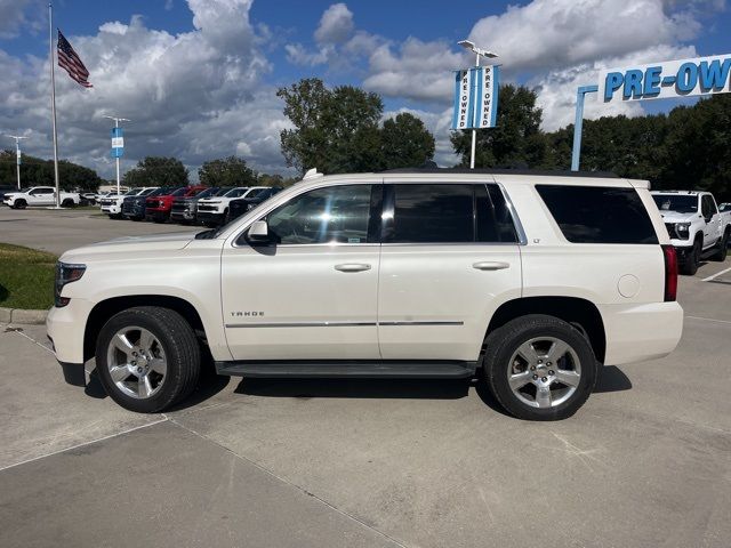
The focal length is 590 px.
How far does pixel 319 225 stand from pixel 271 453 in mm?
1689

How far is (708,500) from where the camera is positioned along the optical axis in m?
3.34

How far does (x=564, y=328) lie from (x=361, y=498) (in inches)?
78.4

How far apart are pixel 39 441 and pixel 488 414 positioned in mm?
3238

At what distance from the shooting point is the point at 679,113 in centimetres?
5722

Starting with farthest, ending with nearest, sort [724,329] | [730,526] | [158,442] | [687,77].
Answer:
1. [687,77]
2. [724,329]
3. [158,442]
4. [730,526]

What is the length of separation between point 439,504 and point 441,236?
194cm

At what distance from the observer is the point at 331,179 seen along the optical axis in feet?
14.9

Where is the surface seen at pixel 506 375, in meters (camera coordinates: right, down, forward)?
(1.05, 0.75, 4.35)

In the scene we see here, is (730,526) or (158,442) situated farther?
(158,442)

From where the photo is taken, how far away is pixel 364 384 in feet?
17.2

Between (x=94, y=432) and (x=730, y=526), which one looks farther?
(x=94, y=432)

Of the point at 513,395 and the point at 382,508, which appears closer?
the point at 382,508

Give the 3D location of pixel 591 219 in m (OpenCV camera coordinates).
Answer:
(1.73, -0.42, 4.48)

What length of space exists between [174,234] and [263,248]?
1.31 meters

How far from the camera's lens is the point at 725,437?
4.18 m

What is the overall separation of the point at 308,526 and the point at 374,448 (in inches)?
38.5

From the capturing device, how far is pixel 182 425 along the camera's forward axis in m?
4.31

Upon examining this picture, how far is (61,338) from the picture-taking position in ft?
14.6

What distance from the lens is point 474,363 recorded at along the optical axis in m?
4.44

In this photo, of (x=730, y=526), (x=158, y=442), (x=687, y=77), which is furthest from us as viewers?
(x=687, y=77)

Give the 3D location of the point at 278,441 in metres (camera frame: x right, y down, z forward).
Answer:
(-0.60, 1.16, 4.04)

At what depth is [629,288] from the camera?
4336mm
